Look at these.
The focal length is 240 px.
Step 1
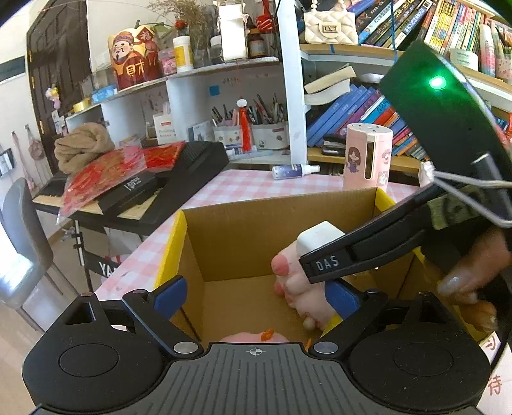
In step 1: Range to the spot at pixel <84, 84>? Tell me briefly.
Looks like 0.727 m.
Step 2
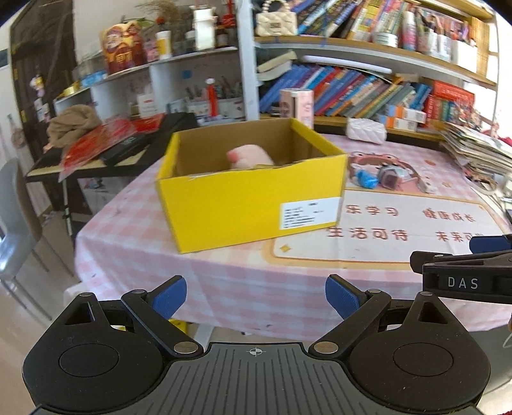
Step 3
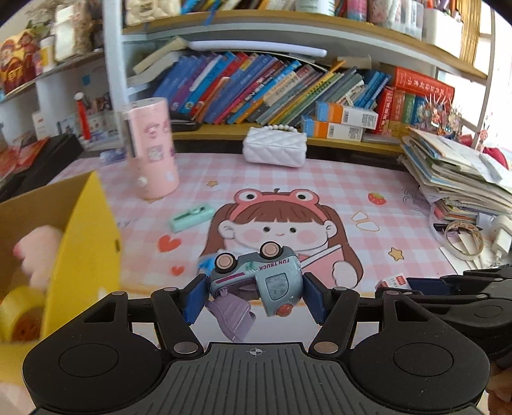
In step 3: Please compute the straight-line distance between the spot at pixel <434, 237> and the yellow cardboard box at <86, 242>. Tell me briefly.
roughly 0.479 m
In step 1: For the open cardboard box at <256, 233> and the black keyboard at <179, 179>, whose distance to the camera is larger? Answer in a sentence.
The black keyboard is further away.
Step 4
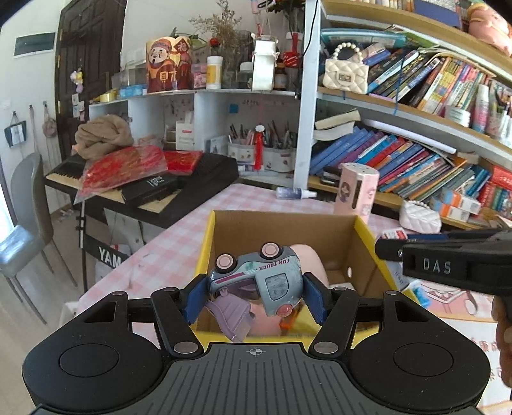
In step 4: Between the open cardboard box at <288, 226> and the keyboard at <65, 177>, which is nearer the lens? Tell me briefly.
Should be the open cardboard box.
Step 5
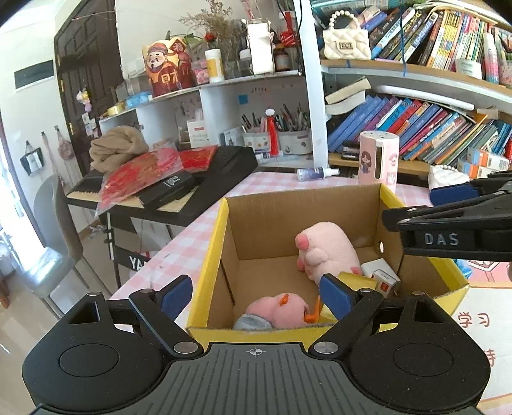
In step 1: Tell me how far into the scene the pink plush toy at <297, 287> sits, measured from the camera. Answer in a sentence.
It's roughly 0.224 m from the lens.
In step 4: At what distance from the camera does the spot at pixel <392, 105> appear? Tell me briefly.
0.504 m or so.
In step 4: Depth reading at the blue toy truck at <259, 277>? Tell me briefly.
0.123 m.
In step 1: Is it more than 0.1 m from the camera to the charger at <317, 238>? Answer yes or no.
Yes
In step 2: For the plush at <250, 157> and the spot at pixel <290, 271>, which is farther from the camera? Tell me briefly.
The plush at <250, 157>, by depth.
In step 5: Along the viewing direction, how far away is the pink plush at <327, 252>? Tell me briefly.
About 0.286 m.
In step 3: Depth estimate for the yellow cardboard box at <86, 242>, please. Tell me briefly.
Depth: 0.182 m.
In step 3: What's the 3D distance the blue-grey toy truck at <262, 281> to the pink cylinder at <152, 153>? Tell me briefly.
About 0.299 m.
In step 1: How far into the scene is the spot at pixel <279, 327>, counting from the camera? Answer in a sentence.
Its depth is about 0.248 m.
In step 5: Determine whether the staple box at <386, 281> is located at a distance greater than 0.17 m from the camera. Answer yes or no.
Yes
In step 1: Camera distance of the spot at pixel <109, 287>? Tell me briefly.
Roughly 0.314 m from the viewpoint.
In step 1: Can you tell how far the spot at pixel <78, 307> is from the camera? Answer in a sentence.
The camera is 0.071 m from the spot at pixel <78, 307>.
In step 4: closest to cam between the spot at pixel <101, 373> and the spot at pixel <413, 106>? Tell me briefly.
The spot at pixel <101, 373>, I think.
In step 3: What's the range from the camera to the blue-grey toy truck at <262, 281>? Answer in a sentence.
I'd estimate 0.123 m.
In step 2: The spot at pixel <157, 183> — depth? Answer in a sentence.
The spot at pixel <157, 183> sits about 0.249 m away.
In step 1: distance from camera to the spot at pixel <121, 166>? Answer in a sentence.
Its depth is about 0.637 m.
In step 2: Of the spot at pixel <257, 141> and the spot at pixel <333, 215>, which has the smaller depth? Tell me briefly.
The spot at pixel <333, 215>.
